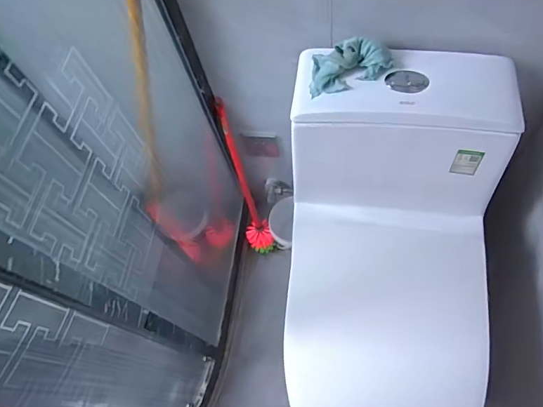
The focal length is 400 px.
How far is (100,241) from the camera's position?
1.775 feet

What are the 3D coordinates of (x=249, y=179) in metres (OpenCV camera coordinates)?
(-0.063, -0.071, 1.179)

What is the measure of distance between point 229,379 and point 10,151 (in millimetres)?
866

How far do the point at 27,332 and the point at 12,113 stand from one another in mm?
238

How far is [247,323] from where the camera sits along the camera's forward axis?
1.141 m

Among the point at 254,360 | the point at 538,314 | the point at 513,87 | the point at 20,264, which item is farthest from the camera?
the point at 254,360

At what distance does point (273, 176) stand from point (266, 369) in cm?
53.1

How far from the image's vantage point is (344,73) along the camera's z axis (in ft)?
2.206

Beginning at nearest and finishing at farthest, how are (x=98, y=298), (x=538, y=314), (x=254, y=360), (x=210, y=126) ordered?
(x=98, y=298)
(x=538, y=314)
(x=210, y=126)
(x=254, y=360)

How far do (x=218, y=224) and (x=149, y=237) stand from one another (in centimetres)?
50.9

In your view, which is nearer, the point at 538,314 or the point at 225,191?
the point at 538,314

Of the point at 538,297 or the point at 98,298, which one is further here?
the point at 538,297

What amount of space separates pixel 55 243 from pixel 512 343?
0.887 meters

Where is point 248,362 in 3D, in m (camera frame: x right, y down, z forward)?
(-0.059, 0.426, 1.086)

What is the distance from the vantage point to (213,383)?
3.416 ft

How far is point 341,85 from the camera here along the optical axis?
662 mm

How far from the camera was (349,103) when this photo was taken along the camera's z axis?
0.650 m

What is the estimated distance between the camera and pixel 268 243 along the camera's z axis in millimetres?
1176

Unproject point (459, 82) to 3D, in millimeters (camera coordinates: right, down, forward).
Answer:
(312, -202, 635)

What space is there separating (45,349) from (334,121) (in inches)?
19.99

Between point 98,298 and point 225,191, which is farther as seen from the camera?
point 225,191

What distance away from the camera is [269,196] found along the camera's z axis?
1172mm

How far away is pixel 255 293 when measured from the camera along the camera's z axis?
1.181 m
